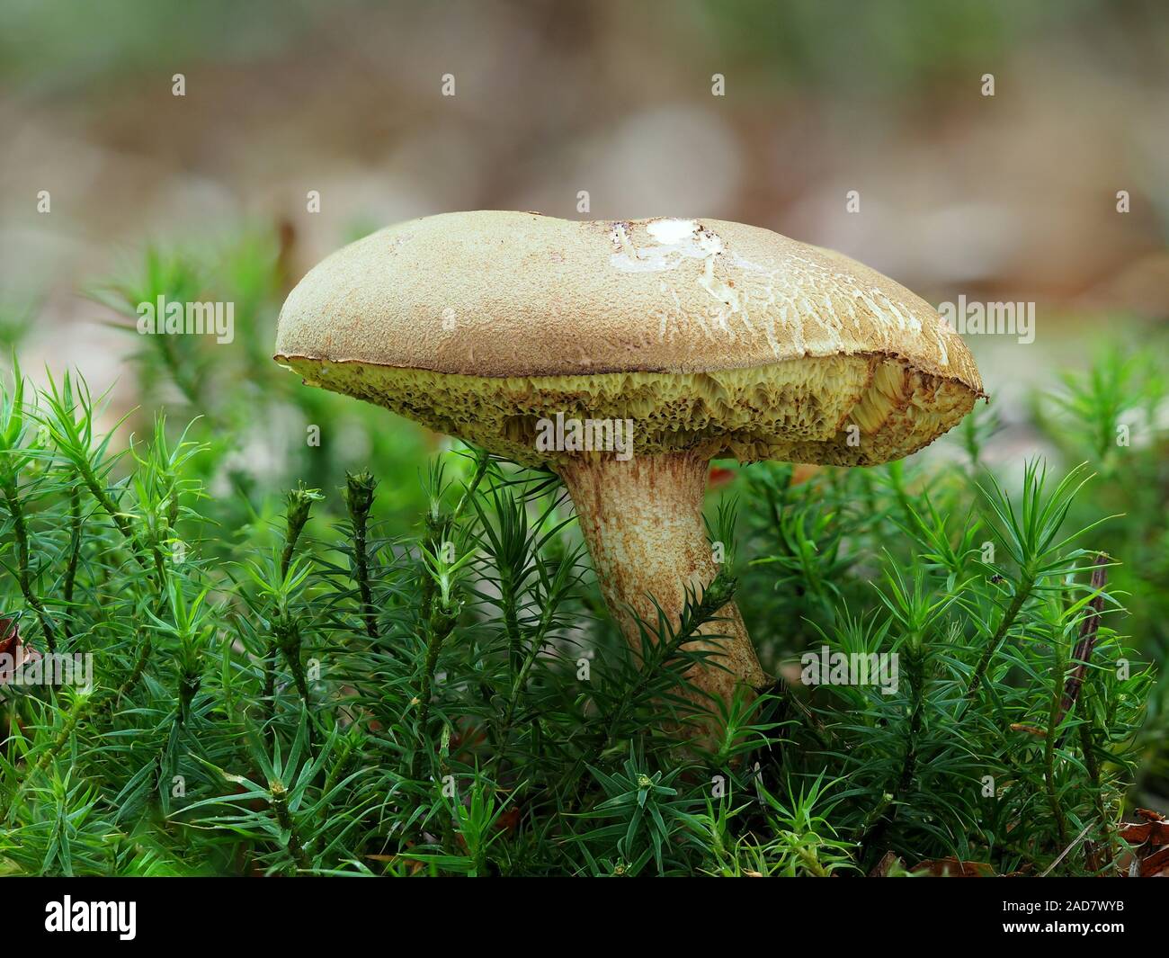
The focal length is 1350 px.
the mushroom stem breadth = 1.4 centimetres
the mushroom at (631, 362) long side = 7.1 centimetres
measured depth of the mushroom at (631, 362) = 13.4 centimetres
